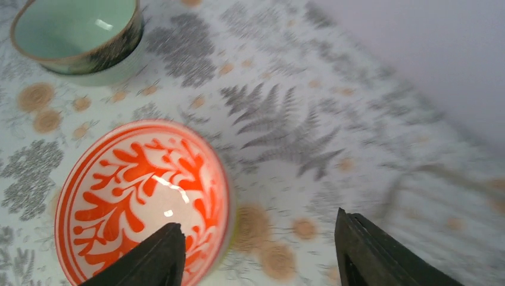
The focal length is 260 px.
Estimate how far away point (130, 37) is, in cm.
24.1
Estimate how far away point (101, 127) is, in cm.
28.4
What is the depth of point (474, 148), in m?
0.280
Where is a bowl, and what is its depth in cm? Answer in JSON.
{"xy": [146, 182], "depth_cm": 20.2}
